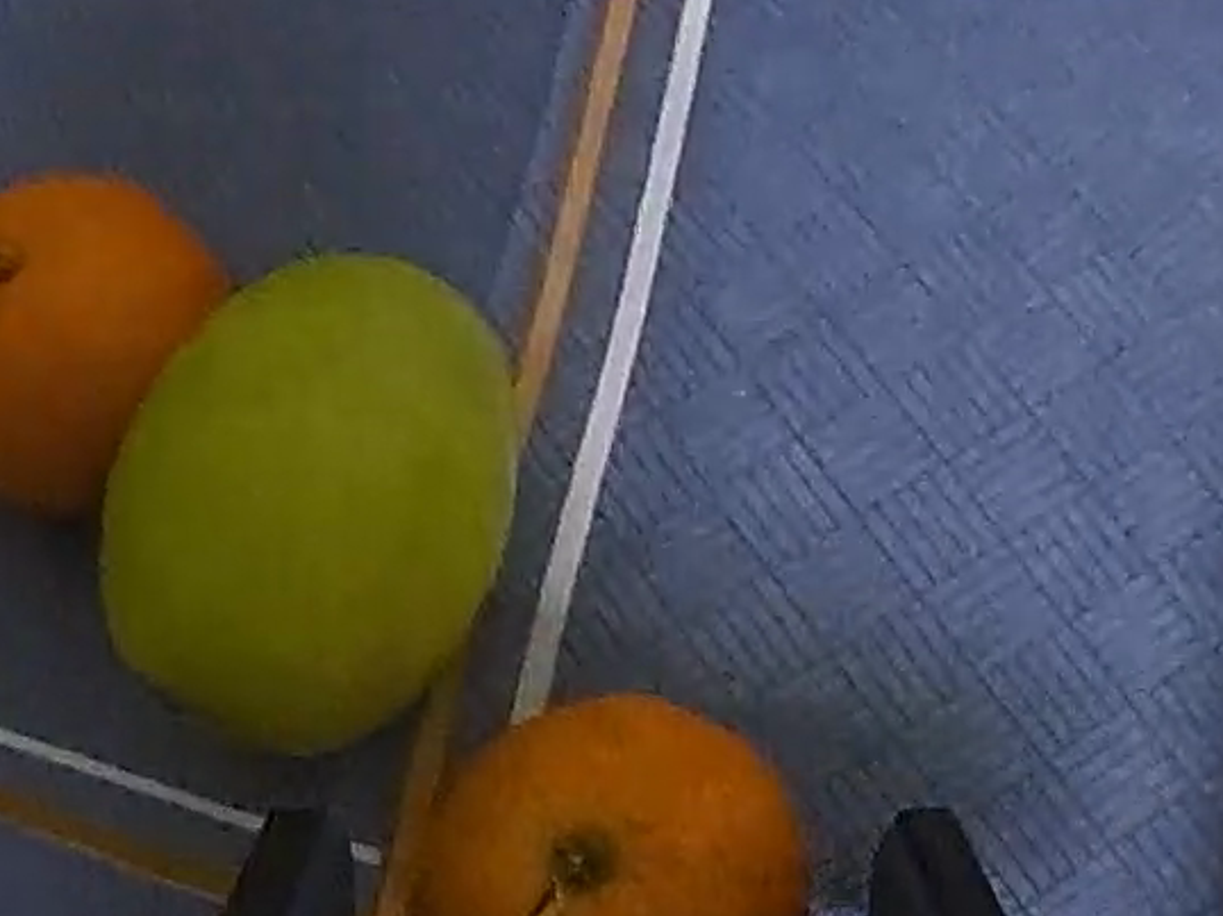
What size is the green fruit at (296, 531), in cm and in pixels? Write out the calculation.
True span ≈ 4.6 cm
Edge pixels: (202, 712), (429, 277)
Apparent span = √((429 - 202)² + (712 - 277)²) = 491 px
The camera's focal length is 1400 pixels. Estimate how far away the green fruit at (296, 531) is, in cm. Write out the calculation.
Depth = focal length · true span / apparent span = 1400 · 4.6 / 491 = 13.1 cm
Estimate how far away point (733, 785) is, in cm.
11.6
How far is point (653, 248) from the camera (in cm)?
15.7
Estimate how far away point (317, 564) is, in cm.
12.1
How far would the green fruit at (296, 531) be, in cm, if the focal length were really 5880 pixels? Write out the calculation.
Depth = focal length · true span / apparent span = 5880 · 4.6 / 491 = 55.1 cm
